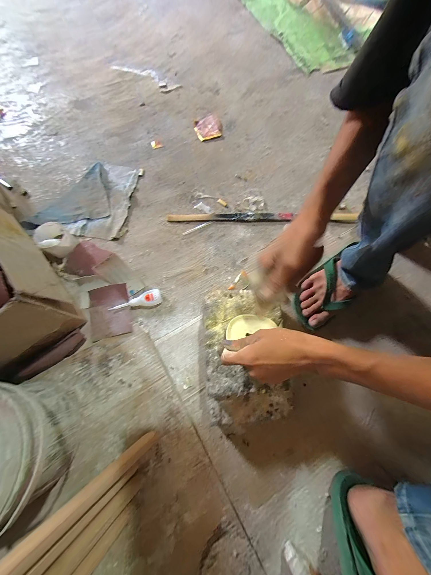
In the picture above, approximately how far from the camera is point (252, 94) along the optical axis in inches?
27.85

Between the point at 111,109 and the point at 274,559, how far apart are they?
1.14 metres

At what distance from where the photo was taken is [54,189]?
1.795 feet

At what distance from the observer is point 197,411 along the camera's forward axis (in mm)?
382

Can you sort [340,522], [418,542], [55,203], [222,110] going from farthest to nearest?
1. [222,110]
2. [55,203]
3. [340,522]
4. [418,542]

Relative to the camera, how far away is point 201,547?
315 millimetres

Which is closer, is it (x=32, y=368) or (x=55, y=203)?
(x=32, y=368)

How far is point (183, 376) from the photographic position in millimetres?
399

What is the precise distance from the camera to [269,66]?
771mm

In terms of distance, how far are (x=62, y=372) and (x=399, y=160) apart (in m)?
0.58

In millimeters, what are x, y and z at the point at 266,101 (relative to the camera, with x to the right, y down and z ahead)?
(175, -639, 694)

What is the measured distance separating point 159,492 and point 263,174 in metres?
0.75

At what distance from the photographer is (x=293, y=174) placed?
1.915 feet

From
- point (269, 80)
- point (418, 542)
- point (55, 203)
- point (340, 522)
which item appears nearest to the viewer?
point (418, 542)

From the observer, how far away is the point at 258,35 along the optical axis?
841mm

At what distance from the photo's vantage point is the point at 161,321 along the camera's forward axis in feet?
1.44

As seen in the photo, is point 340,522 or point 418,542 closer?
point 418,542

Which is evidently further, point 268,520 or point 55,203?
point 55,203

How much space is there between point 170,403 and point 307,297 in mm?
353

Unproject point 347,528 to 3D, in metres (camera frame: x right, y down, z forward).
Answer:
(0.191, 0.349, 0.292)

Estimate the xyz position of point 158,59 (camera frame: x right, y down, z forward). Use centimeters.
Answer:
(-21.6, -86.1, 76.2)

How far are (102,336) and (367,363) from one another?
443mm

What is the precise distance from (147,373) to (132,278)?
21.1cm
